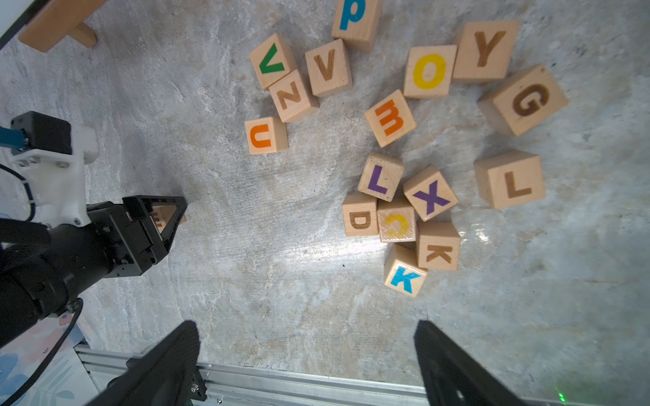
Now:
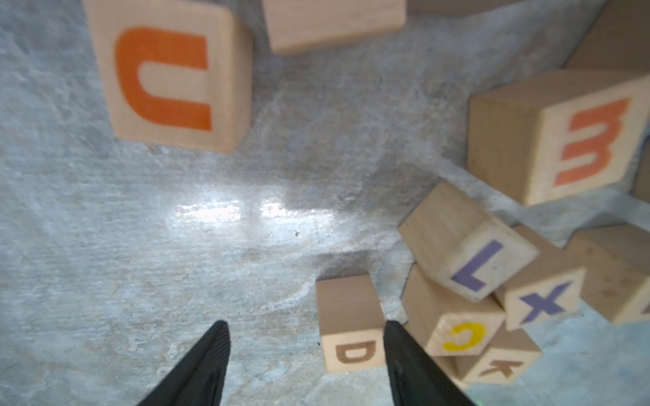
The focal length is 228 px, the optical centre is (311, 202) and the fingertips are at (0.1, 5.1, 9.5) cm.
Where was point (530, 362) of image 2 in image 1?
[457, 248]
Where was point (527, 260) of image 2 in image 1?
[401, 172]
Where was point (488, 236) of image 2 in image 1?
[372, 163]
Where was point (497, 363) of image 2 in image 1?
[433, 248]
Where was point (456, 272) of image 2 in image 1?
[368, 184]
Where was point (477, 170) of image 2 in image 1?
[379, 141]
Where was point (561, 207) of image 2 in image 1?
[453, 150]
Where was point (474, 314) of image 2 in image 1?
[393, 209]
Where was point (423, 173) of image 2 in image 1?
[361, 149]
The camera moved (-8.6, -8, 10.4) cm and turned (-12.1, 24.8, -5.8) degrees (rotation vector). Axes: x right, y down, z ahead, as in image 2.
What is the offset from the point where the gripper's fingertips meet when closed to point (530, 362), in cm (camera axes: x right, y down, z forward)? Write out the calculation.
In image 1: (457, 248)
Lens distortion: small
Without the rotation = (457, 248) rotated by (12.1, -24.8, 5.8) degrees = (339, 203)
Disparity in x = 339 − 530 = -191 px
Pixels from centre = 339 − 311 = 28 px
Depth = (focal length × move right − pixels from centre × move ahead) ÷ disparity = (228 × (-8.6) − 28 × 10.4) ÷ (-191) = (-1960.8 − 291.2) ÷ (-191) = -2252 ÷ (-191) = 11.8 cm
Right of the camera ≈ 11.4 cm
Down from the camera ≈ 7.7 cm
From the fingertips = (right, down, depth) − fingertips = (11.4, 7.7, 11.8) − (0.1, 5.1, 9.5) = (11.3, 2.6, 2.3) cm
Between the fingers? no
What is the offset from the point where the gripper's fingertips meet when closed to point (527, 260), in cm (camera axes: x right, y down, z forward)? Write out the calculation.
In image 1: (401, 172)
Lens distortion: small
Without the rotation = (401, 172) rotated by (12.1, -24.8, 5.8) degrees = (304, 129)
Disparity in x = 304 − 527 = -223 px
Pixels from centre = 304 − 311 = -7 px
Depth = (focal length × move right − pixels from centre × move ahead) ÷ disparity = (228 × (-8.6) − (-7) × 10.4) ÷ (-223) = (-1960.8 − (-72.8)) ÷ (-223) = -1888 ÷ (-223) = 8.5 cm
Right of the camera ≈ 8.1 cm
Down from the camera ≈ 2.0 cm
From the fingertips = (right, down, depth) − fingertips = (8.1, 2.0, 8.5) − (0.1, 5.1, 9.5) = (8.0, -3.1, -1.0) cm
Between the fingers? no
